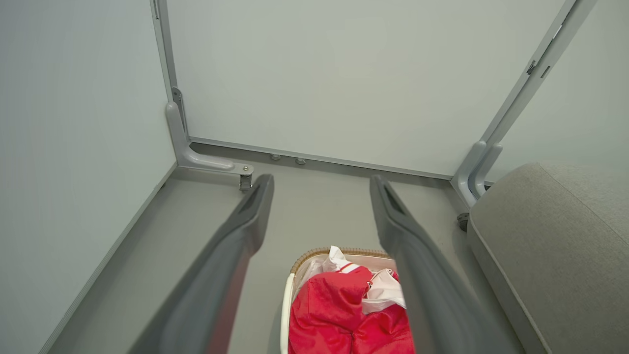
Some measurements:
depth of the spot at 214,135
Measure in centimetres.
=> It's roughly 79.7cm from the lens.
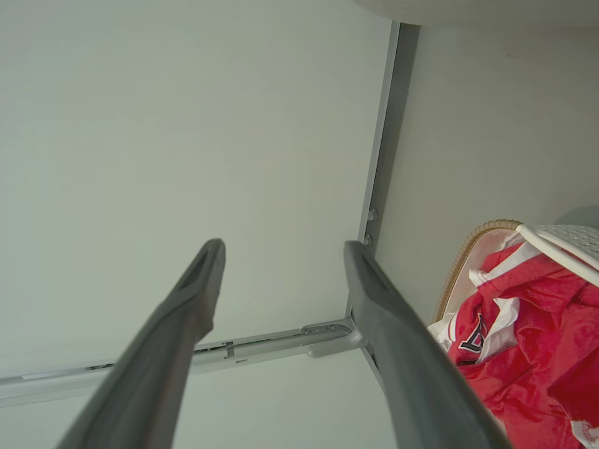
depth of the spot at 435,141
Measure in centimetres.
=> It's roughly 71.3cm from the lens.
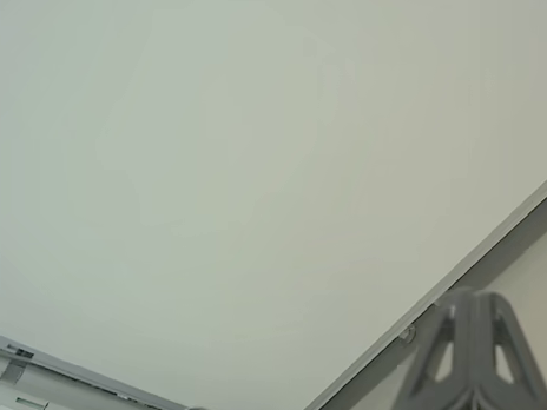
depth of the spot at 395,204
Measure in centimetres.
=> It's roughly 79.2cm from the lens.
